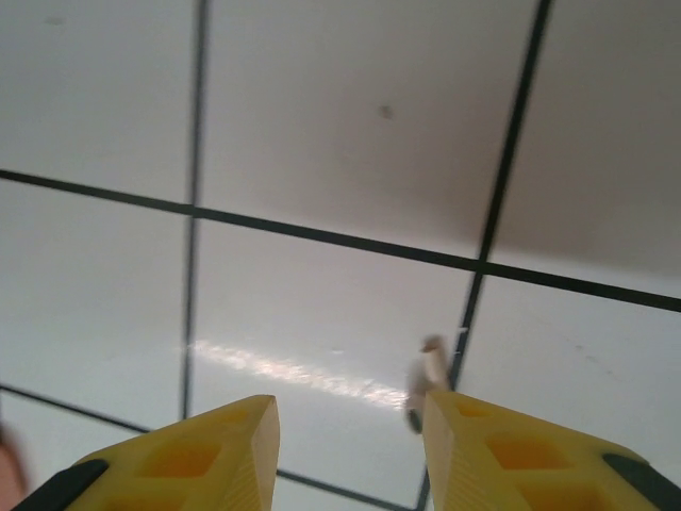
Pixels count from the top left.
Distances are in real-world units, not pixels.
[INFO] d(the point at (329, 247), the point at (512, 67)): 0.075 meters
[INFO] d(the point at (282, 169), the point at (256, 291)): 0.044 meters
[INFO] d(the point at (544, 442), the point at (398, 103)): 0.096 meters
